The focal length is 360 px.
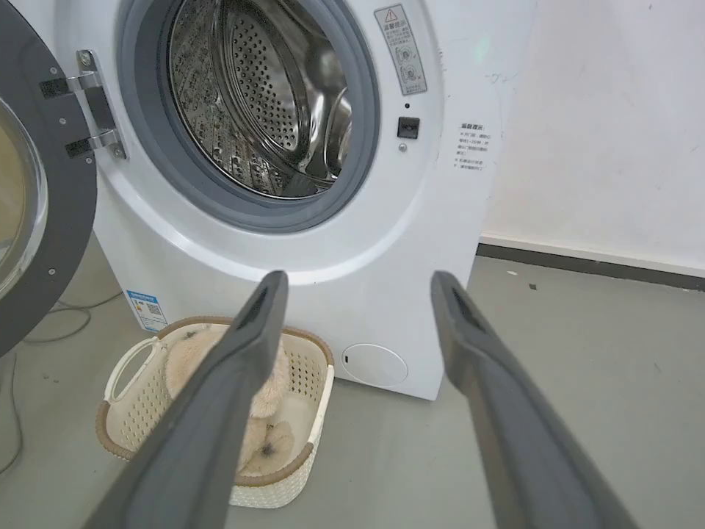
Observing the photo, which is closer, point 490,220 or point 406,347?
point 406,347

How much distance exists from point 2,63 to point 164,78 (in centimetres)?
17.9

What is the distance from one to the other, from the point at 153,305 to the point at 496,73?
0.683m

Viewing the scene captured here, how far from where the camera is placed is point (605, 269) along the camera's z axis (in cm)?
96.1

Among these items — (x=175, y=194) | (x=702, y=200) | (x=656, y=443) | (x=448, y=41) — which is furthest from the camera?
(x=702, y=200)

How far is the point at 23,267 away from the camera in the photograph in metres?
0.432

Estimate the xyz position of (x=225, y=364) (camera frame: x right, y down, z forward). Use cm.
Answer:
(-2.8, 2.2, 7.8)

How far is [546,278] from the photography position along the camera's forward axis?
38.66 inches

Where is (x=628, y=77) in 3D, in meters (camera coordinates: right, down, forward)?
(0.554, -0.375, 0.699)

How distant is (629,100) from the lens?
2.369 feet

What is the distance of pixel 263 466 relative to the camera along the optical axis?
529 mm

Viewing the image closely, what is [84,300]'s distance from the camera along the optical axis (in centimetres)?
89.6

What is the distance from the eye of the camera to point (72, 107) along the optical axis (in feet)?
1.442

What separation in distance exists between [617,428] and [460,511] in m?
0.343

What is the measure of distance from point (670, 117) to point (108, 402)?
3.719ft

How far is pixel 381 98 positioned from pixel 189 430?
383mm

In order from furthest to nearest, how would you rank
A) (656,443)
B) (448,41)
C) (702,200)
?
(702,200)
(656,443)
(448,41)

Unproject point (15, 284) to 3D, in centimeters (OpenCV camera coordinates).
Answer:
(-41.4, 2.5, 42.8)

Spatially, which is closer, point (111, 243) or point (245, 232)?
point (245, 232)

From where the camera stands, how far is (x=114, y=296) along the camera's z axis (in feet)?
2.967

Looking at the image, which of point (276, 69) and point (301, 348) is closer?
point (301, 348)

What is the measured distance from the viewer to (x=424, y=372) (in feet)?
1.960

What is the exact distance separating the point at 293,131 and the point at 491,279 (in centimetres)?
63.5
